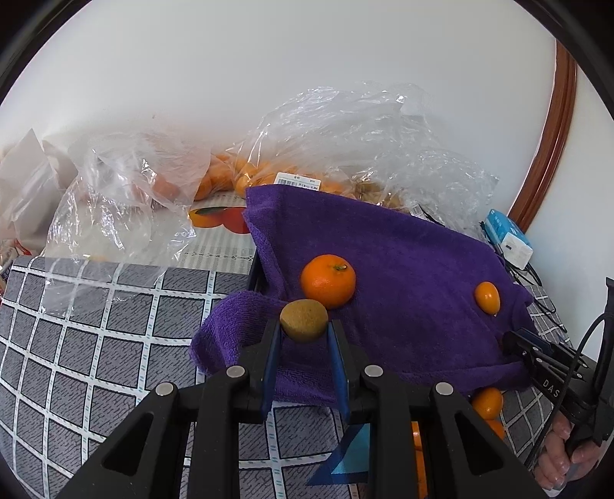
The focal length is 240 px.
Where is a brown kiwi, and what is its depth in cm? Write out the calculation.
Pixel: (303, 320)
Endpoints: (297, 300), (312, 341)
Span in the image = sqrt((312 - 297)**2 + (341 - 300)**2) = 44 px
Actual span ~ 2.2 cm
Distance from the camera = focal length * actual span / span in the image = 240 * 2.2 / 44 = 12.0 cm
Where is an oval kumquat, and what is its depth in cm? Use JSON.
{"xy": [487, 296], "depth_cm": 21.0}
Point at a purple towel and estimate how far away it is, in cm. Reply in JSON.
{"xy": [403, 268], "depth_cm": 24.2}
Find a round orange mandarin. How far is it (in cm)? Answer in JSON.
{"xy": [328, 281], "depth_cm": 16.5}
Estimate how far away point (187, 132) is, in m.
0.30
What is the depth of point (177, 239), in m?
0.16
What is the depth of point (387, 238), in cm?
27.2
